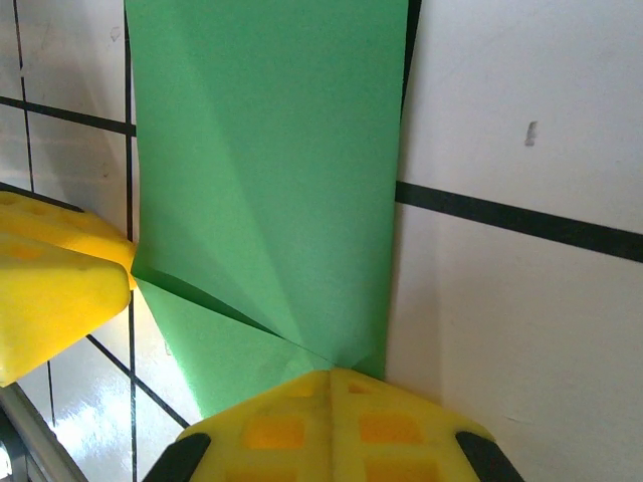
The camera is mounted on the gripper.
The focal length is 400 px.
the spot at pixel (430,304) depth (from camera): 7.7 centimetres
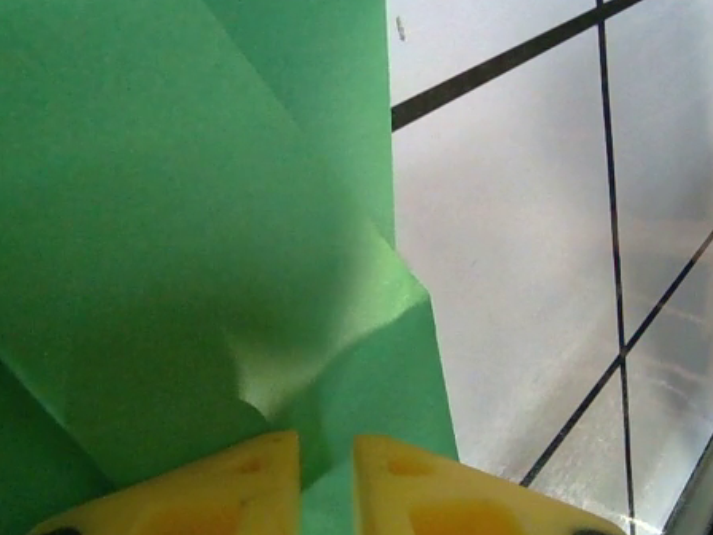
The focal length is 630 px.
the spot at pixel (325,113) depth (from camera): 8.7 centimetres
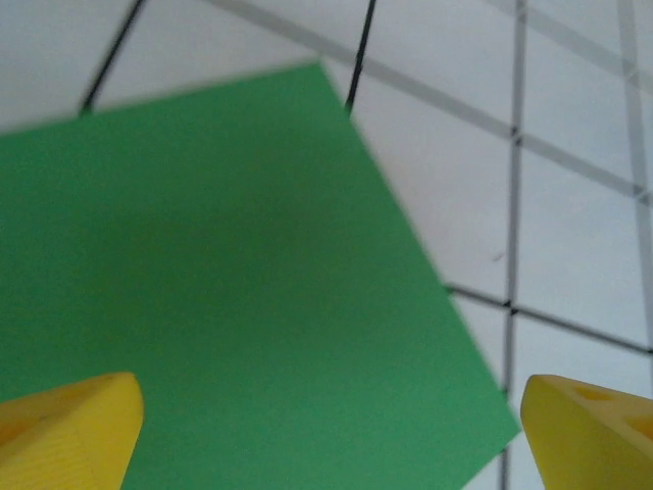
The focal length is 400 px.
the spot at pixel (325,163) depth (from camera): 17.7 centimetres
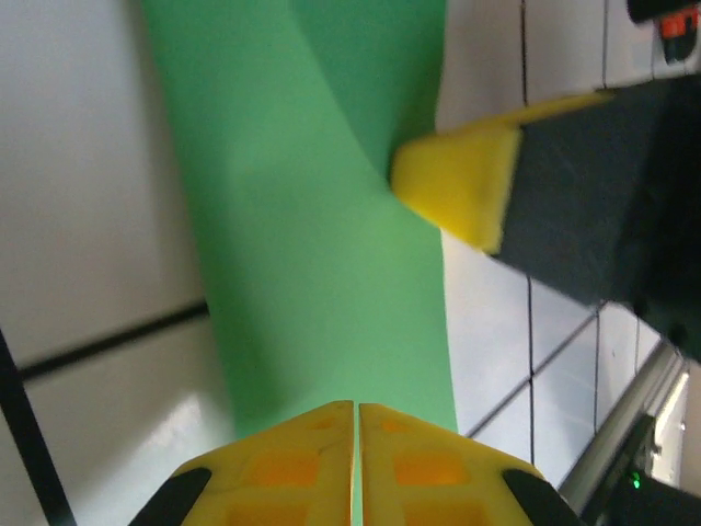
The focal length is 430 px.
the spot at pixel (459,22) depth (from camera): 15.3 centimetres
